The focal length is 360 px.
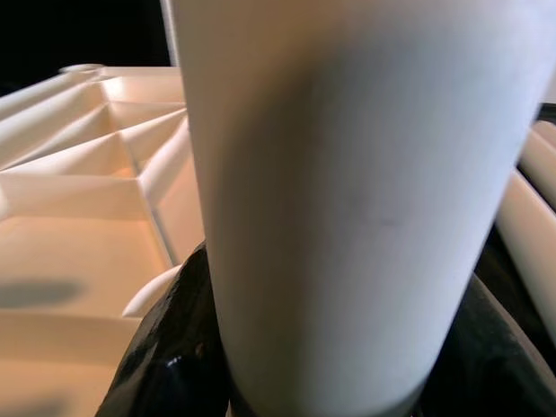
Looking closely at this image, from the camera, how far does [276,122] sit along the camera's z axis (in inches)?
1.78

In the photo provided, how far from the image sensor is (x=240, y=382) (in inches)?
2.35

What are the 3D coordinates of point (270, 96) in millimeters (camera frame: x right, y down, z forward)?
(-1, -14, 44)

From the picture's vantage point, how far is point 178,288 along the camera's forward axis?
6.6cm

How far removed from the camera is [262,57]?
42 millimetres

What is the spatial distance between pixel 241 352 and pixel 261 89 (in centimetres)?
3.9

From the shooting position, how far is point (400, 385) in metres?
0.055

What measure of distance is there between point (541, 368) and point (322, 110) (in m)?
0.051

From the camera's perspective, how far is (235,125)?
48 mm

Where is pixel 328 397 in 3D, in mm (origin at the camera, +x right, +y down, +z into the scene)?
(7, 28, 53)

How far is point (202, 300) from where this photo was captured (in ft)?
0.206

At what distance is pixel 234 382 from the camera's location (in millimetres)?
61

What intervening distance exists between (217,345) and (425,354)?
0.033 meters

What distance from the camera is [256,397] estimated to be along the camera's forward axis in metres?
0.058

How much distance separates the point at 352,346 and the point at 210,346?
23mm

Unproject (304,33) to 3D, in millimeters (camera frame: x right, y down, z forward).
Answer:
(3, -19, 39)

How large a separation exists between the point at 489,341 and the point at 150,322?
0.055 meters

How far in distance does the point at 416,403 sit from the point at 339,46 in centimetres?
5.8
